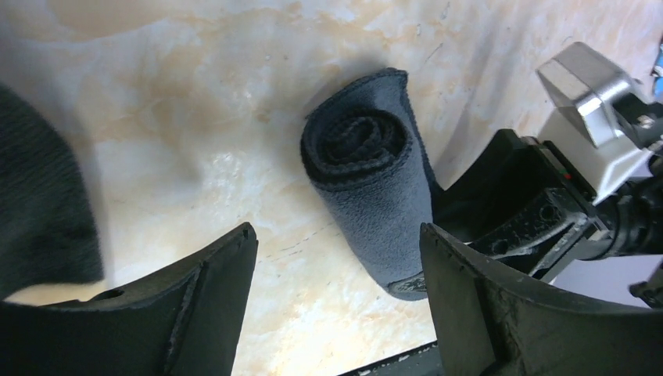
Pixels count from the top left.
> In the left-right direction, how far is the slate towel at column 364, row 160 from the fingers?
Right 1.4 cm
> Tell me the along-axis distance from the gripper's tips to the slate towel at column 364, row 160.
4.1 cm
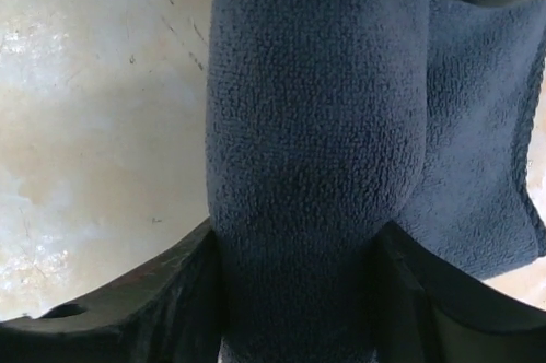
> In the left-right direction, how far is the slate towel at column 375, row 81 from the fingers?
Right 1.8 cm
